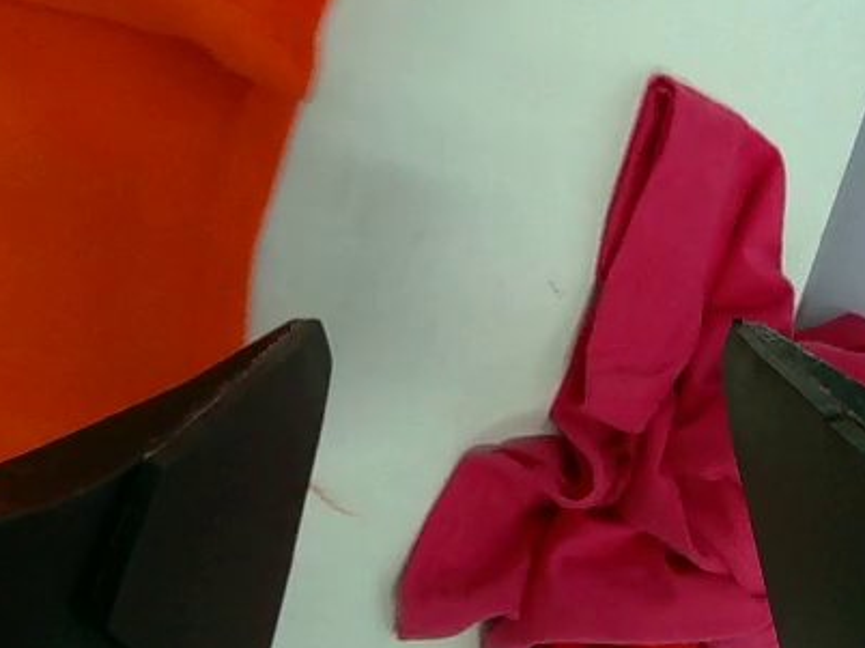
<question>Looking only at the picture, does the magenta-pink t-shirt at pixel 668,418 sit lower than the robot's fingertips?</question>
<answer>Yes.</answer>
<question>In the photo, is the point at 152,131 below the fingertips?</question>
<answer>No.</answer>
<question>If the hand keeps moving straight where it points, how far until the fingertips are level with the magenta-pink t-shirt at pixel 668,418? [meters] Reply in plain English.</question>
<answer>Only counting the approach direction, the magenta-pink t-shirt at pixel 668,418 is forward of the fingertip plane by 0.071 m.</answer>
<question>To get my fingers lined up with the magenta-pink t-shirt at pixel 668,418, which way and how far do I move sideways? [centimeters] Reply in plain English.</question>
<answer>Lining my fingers up with the magenta-pink t-shirt at pixel 668,418 takes a sideways move of 5.5 cm right.</answer>
